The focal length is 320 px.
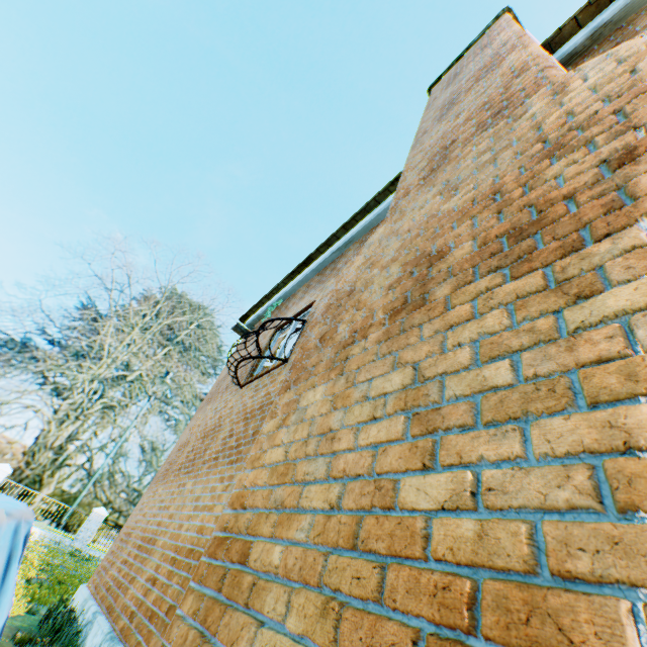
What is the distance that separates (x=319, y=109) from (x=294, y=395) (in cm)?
7487

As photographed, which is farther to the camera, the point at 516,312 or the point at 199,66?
the point at 199,66

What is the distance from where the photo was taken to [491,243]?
1729mm

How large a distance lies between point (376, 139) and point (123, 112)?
46.7 meters

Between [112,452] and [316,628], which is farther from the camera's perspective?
[112,452]

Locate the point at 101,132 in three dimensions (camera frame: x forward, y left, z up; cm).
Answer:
(5434, 3728, 3201)

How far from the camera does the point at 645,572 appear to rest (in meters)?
0.62

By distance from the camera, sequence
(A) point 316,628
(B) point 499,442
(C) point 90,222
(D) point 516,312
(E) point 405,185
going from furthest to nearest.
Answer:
(C) point 90,222 > (E) point 405,185 > (D) point 516,312 > (A) point 316,628 > (B) point 499,442

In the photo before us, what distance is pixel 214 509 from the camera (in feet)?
14.6

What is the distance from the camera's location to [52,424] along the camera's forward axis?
193 ft

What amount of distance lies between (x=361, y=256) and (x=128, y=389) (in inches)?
3051

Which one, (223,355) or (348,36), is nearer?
(348,36)

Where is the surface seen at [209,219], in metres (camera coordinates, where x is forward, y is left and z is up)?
(69.75, 24.52, 22.34)

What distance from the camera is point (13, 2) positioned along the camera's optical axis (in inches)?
1639

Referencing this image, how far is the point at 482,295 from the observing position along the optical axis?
1504 millimetres

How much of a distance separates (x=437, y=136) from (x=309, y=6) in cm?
6965

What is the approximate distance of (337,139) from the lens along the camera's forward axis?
67688 millimetres

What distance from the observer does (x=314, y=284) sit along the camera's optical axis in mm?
8438

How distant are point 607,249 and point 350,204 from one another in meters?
78.8

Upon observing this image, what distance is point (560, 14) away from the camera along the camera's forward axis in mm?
50469

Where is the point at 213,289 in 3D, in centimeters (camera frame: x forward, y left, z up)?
(7469, 2532, 782)

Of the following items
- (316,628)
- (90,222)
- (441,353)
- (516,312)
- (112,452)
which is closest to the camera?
(316,628)

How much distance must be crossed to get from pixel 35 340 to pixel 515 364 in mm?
76380
